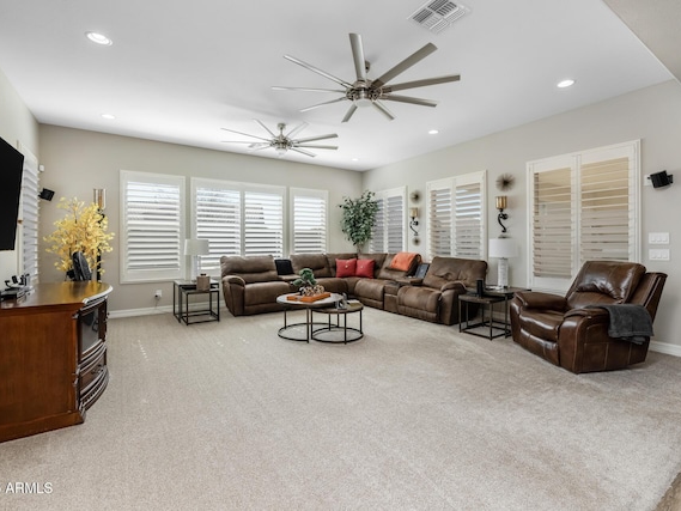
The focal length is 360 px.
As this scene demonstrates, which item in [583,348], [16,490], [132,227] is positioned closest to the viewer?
[16,490]

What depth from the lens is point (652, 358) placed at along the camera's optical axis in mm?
3672

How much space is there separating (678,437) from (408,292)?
3.81 meters

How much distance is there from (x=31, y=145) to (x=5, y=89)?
128 centimetres

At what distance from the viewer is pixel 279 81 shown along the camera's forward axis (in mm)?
3855

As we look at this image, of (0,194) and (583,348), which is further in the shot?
(583,348)

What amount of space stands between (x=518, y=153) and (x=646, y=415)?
3.85 m

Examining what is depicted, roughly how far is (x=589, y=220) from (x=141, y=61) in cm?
530

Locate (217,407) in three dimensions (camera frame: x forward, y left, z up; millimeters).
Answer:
(2673, 905, -1120)

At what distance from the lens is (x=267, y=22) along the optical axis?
282cm

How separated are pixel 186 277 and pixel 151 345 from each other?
229cm

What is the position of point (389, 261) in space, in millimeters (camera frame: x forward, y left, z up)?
(7282, -1009, -121)

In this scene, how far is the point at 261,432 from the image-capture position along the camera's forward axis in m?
2.31

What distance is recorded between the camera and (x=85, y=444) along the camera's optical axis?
87.1 inches

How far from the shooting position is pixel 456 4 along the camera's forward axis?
2504 millimetres

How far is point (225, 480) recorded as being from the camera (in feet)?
6.05

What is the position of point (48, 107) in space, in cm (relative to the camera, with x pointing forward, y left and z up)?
(465, 368, 188)

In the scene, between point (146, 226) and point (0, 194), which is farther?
point (146, 226)

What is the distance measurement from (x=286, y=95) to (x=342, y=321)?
3.23m

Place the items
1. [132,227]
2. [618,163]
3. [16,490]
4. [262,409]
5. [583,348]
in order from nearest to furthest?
[16,490] → [262,409] → [583,348] → [618,163] → [132,227]

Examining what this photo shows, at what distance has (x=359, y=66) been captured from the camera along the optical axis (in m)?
2.74

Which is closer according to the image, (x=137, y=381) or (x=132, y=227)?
(x=137, y=381)

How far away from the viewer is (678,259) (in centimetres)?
373
